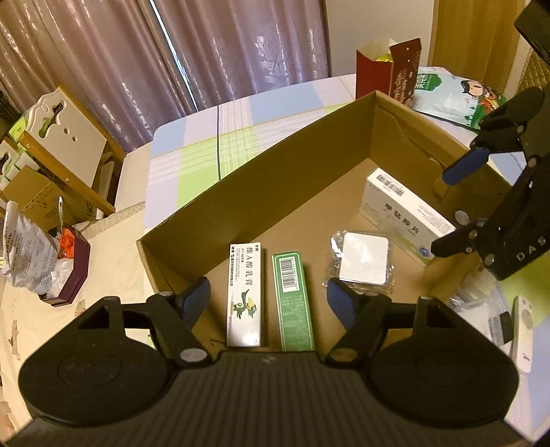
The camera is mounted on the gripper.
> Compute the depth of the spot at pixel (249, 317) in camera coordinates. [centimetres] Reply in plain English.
About 26 centimeters.
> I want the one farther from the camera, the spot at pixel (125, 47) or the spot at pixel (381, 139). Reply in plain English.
The spot at pixel (125, 47) is further.
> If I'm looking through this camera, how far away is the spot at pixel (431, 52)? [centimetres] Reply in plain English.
About 49 centimeters from the camera.
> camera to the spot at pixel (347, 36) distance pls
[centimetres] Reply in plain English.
I'd say 92 centimeters.
